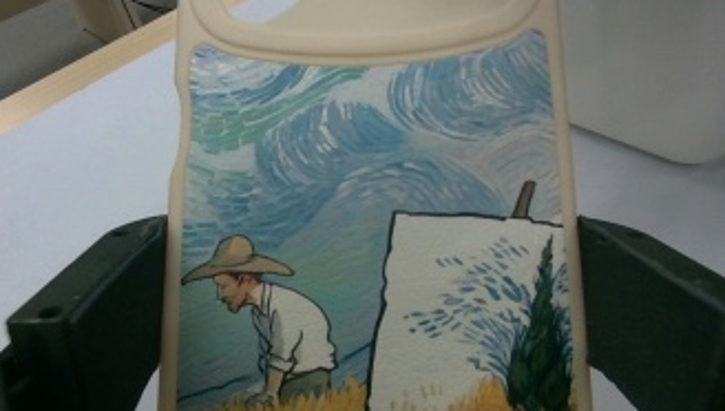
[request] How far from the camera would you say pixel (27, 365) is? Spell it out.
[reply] six centimetres
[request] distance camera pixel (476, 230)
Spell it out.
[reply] eight centimetres
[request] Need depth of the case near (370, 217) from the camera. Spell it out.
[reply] eight centimetres
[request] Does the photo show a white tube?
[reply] no
